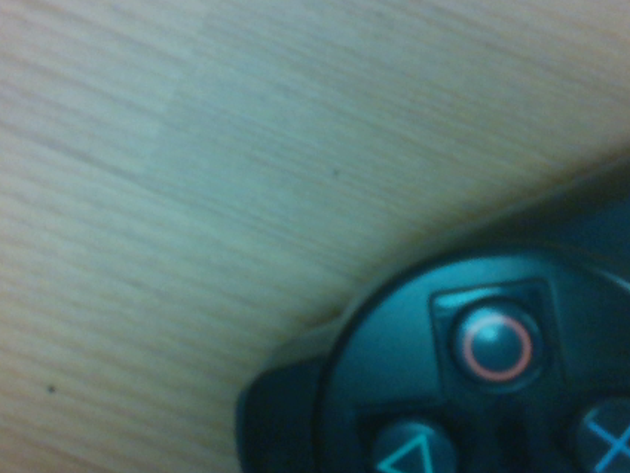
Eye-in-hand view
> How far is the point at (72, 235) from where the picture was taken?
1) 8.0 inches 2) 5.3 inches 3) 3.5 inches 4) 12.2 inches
2
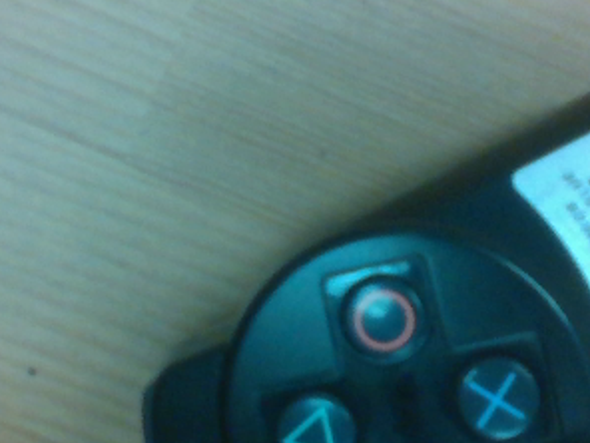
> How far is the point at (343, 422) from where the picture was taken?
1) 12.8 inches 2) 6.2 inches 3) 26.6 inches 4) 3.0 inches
2
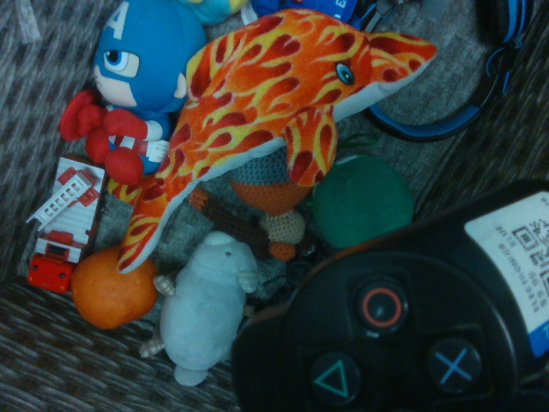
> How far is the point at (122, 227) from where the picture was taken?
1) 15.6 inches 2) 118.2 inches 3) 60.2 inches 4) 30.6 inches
1
